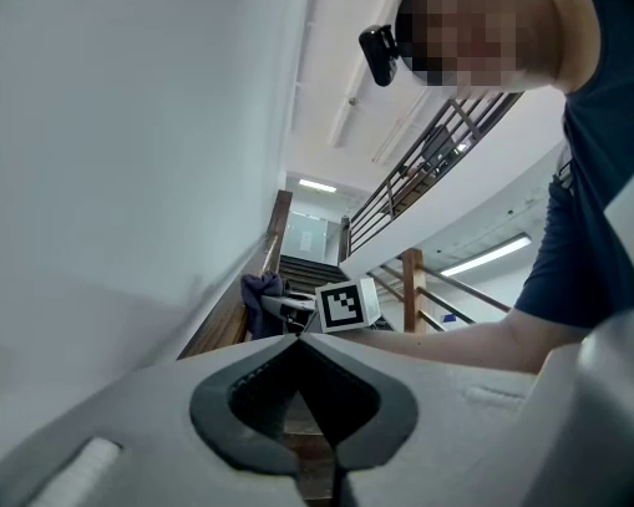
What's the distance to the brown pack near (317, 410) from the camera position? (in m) not in this picture
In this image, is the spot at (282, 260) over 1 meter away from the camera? yes
